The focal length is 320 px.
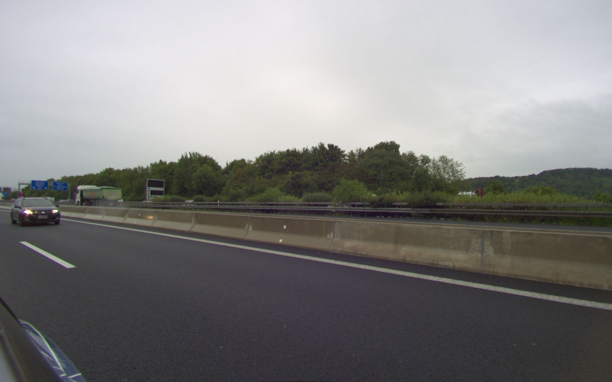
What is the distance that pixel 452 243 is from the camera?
21.0ft

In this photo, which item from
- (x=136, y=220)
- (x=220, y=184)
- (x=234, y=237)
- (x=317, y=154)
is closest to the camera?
(x=234, y=237)

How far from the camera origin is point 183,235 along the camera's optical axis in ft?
40.2

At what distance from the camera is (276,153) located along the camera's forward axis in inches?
3025

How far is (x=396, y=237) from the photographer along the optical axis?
724 centimetres

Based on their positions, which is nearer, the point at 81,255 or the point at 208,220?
the point at 81,255

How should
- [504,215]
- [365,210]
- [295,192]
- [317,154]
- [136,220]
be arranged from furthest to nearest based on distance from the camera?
1. [317,154]
2. [295,192]
3. [365,210]
4. [504,215]
5. [136,220]

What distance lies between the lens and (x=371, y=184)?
5262cm

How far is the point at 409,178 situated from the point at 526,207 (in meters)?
35.6

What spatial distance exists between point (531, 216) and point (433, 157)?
157 feet

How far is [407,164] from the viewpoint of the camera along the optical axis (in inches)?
2163

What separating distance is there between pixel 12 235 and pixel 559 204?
26.4 metres

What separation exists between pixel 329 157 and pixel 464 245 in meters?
56.6

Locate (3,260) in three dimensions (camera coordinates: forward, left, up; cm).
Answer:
(761, 713, -164)

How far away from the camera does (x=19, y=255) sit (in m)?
8.21

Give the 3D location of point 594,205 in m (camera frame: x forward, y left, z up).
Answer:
(16.54, -15.24, -0.77)

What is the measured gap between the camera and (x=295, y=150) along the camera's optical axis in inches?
2782

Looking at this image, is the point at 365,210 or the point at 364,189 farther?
the point at 364,189

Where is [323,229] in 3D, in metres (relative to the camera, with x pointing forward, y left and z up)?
(8.61, -0.59, -1.05)

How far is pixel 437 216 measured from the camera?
23.2 meters

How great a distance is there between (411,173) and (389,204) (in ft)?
110

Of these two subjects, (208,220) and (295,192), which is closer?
(208,220)

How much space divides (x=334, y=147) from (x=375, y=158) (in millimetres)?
10633
